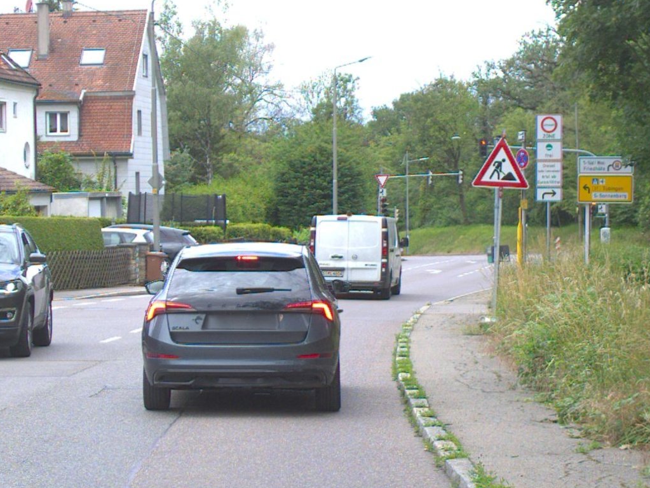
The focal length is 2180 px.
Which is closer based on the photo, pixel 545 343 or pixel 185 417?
pixel 185 417

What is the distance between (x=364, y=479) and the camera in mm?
14123

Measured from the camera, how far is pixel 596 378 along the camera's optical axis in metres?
18.2

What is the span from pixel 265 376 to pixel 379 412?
203 centimetres

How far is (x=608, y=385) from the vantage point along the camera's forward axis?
16.1 m

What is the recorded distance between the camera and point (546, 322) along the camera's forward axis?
2486 centimetres

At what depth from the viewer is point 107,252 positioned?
5520 cm

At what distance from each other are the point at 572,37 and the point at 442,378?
16.0 metres

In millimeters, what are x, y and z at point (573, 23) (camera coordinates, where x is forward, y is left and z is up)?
(38994, -4403, 3891)

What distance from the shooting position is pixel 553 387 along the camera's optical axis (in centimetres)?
1995

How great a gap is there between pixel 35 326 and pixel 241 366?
872cm

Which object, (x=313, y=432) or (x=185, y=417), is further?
(x=185, y=417)

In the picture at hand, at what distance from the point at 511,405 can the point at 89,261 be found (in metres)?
35.3

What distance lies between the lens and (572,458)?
14425 millimetres

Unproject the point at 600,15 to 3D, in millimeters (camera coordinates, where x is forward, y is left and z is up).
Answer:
(37520, -4697, 3863)

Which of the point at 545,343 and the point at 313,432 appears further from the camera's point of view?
the point at 545,343

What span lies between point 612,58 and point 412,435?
71.1 ft

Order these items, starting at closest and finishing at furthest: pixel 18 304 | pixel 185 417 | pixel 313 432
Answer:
pixel 313 432, pixel 185 417, pixel 18 304

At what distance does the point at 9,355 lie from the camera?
2755 centimetres

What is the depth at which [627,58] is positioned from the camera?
38547 mm

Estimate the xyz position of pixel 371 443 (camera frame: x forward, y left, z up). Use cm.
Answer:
(1658, -35, -150)

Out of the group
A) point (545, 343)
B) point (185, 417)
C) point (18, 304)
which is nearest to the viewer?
point (185, 417)

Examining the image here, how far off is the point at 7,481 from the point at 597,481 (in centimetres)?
369
